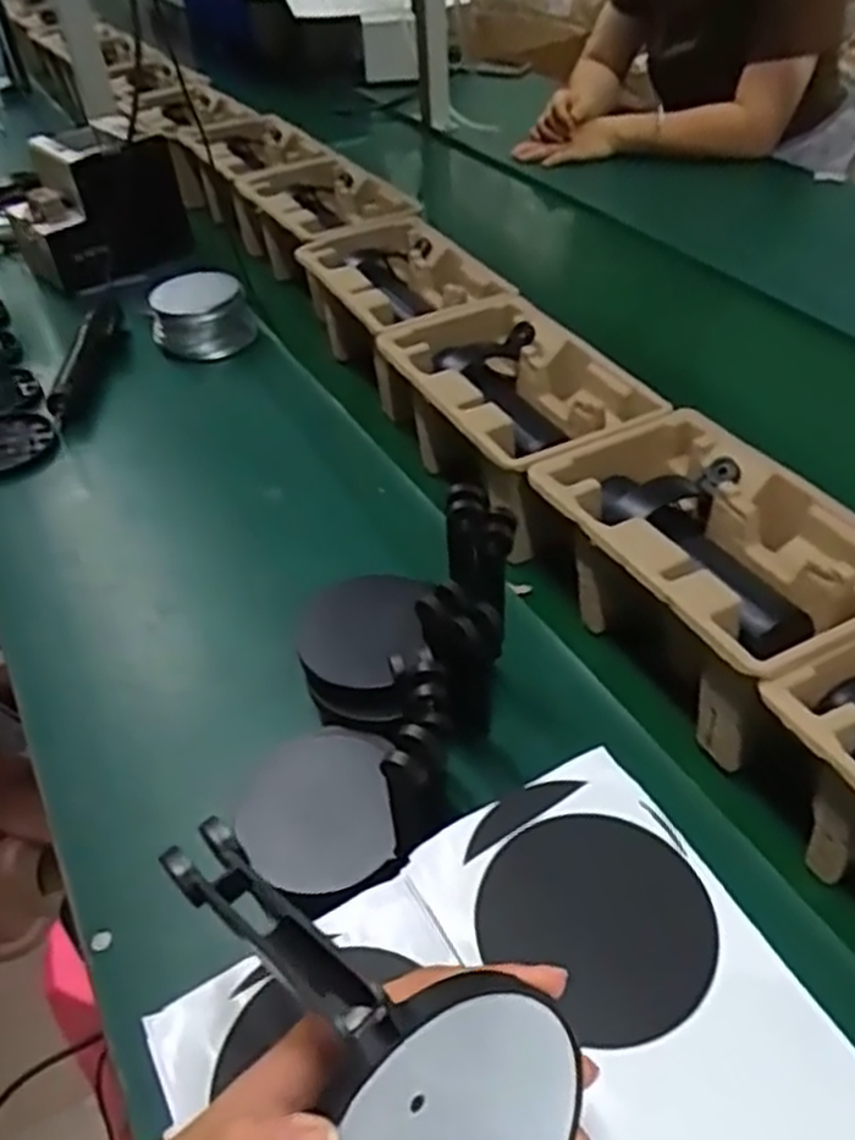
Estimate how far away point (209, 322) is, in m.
0.93
